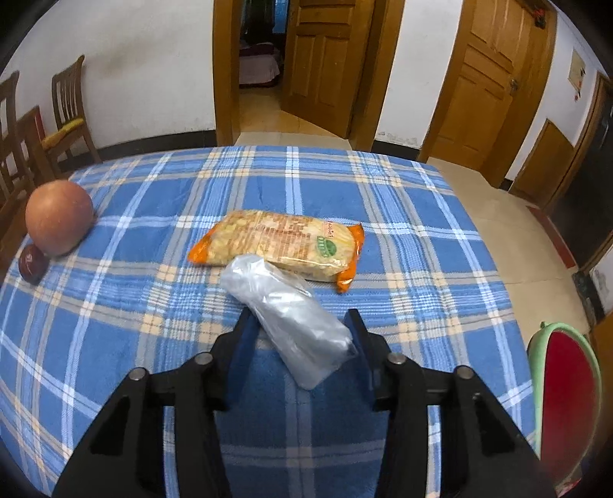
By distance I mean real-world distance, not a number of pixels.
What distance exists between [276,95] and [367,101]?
1.531 metres

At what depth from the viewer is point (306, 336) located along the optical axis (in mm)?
99

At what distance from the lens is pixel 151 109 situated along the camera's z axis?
104.1 cm

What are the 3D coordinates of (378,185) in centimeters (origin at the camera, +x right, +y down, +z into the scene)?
(7.3, -6.6, 21.4)

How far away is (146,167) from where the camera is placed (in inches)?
8.46

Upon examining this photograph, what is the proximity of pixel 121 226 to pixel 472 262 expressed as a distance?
0.305 metres

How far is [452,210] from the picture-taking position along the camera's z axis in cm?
20.4

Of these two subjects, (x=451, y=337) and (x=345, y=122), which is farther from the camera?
(x=345, y=122)

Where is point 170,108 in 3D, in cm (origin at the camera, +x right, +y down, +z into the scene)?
(-81.5, -88.8, 107.0)

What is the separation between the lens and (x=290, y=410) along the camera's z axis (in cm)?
9.7

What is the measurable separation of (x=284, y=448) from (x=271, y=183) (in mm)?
196

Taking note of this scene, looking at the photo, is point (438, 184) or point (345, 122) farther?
point (345, 122)

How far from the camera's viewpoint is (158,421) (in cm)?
5.2

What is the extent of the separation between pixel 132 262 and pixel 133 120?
161.9cm

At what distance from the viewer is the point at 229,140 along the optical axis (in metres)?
1.319

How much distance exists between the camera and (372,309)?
135 millimetres

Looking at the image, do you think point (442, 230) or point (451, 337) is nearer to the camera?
point (451, 337)

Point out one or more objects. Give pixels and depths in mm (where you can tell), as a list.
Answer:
- crumpled clear plastic bag (286, 312)
- orange noodle packet (280, 245): 134 mm
